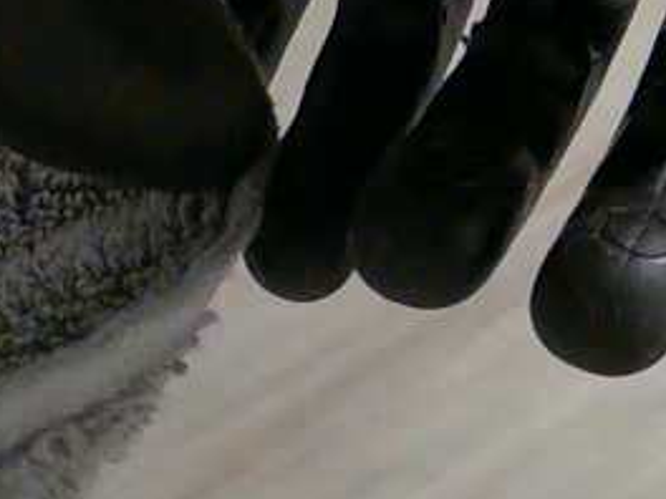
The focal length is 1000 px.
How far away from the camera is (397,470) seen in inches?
22.31

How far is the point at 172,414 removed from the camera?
1.968 ft

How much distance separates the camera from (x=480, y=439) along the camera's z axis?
568 mm

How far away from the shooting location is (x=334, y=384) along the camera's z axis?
0.594 meters

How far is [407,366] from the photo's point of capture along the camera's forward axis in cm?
59.3

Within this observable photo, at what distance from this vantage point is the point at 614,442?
558mm

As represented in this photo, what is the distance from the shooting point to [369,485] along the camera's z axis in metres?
0.565

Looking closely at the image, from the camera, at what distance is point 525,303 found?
0.599 meters

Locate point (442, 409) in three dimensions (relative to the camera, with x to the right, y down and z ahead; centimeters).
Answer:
(6.4, 9.4, 57.9)

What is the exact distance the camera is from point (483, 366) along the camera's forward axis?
23.11 inches
